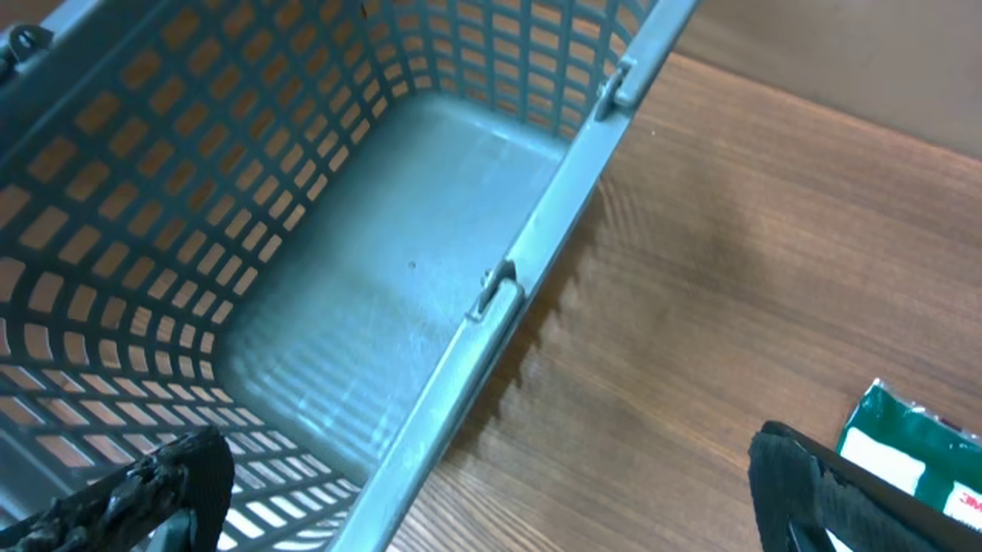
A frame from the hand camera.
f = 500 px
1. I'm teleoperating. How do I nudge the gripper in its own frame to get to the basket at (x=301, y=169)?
17.4 centimetres left; 3.8 centimetres down; 37.6 centimetres forward.
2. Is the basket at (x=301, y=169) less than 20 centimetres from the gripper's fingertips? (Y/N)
N.
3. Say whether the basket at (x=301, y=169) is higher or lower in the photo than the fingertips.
Higher.
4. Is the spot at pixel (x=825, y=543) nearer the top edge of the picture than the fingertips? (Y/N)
N.
